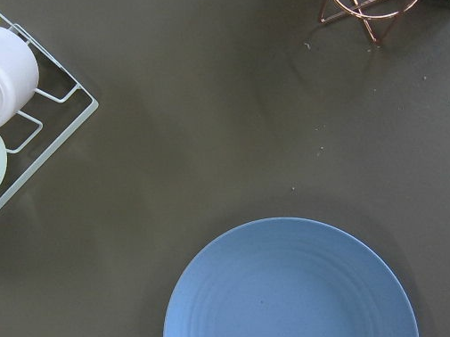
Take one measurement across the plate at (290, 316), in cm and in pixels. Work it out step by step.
Physical span ≈ 22.3 cm
Edge pixels: (167, 309), (413, 309)
Span in the image = 413 - 167 = 246 px
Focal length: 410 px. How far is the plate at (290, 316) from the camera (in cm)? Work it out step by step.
Depth = focal length × physical span / span in the image = 410 × 22.3 / 246 = 37.2 cm
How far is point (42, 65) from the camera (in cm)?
45.2
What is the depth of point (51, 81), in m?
0.449
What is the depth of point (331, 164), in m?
0.408
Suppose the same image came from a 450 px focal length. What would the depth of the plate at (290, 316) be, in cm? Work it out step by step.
Depth = focal length × physical span / span in the image = 450 × 22.3 / 246 = 40.8 cm
